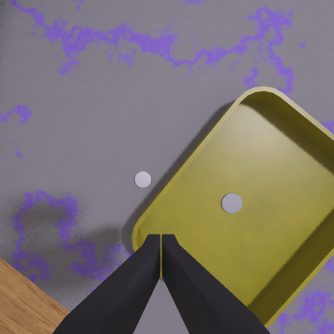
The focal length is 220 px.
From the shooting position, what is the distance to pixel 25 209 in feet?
0.885

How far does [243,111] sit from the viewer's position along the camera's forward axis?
25.7 centimetres

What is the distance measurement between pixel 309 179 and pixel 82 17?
32.2 centimetres

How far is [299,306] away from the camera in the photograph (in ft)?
0.884

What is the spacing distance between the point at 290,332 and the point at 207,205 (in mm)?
185

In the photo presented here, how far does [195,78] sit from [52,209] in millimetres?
231

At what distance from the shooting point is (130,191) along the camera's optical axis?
26.7cm

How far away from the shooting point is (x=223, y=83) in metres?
0.259

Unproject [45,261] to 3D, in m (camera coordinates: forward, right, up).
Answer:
(0.272, -0.149, -0.115)

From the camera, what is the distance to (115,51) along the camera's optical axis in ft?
0.851

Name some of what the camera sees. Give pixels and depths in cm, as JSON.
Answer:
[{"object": "tray", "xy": [277, 193], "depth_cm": 26.1}, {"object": "coin", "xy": [142, 179], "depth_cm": 26.4}]

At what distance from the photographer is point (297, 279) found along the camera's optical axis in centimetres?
23.9

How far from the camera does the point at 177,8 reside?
25.6cm

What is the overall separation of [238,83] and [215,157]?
9.0cm

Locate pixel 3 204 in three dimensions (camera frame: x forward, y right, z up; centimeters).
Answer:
(27.0, -20.0, -4.6)
